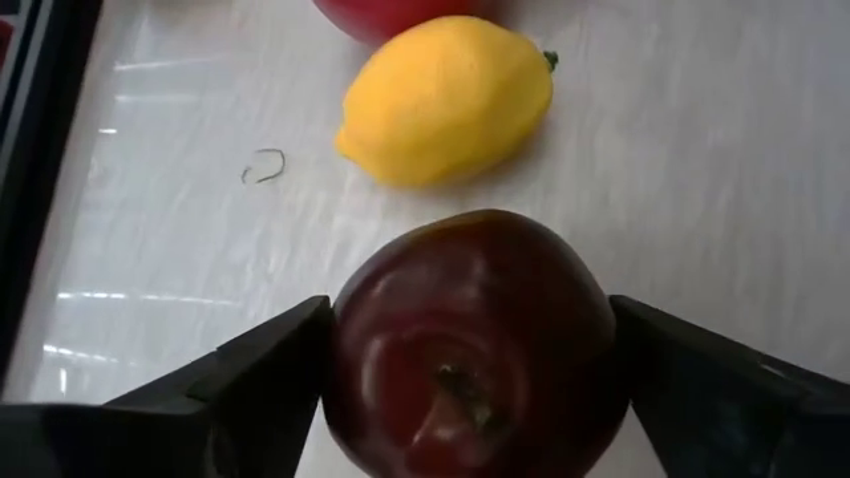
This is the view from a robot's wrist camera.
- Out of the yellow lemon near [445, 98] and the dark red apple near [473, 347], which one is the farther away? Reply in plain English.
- The yellow lemon is the more distant one.
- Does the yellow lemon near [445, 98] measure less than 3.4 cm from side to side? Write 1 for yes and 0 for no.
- 0
